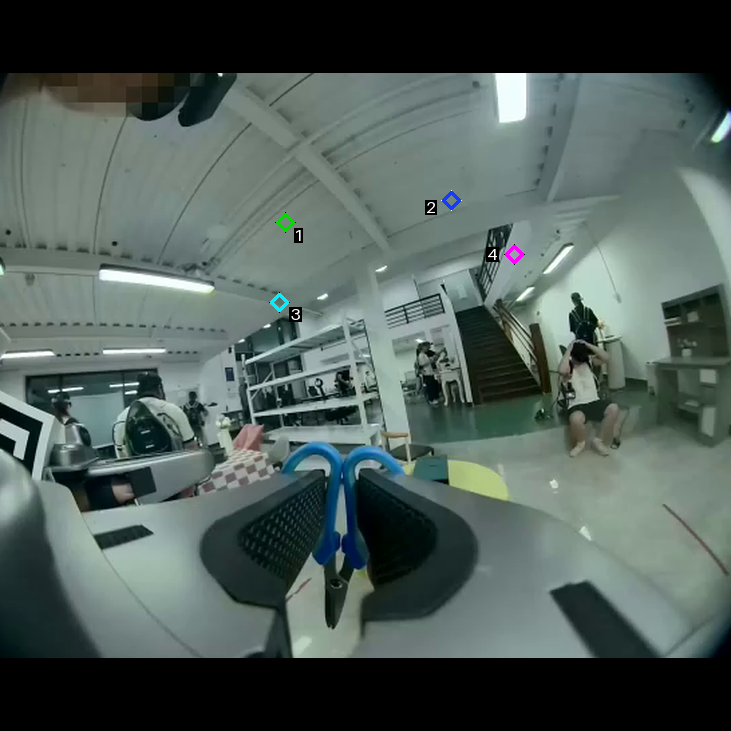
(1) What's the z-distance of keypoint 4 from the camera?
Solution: 2.86 m
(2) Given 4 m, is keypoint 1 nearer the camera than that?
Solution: Yes
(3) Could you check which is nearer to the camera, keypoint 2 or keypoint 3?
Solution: Keypoint 2
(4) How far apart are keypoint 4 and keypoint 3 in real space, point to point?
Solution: 4.05 m
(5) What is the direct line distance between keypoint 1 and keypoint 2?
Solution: 1.72 m
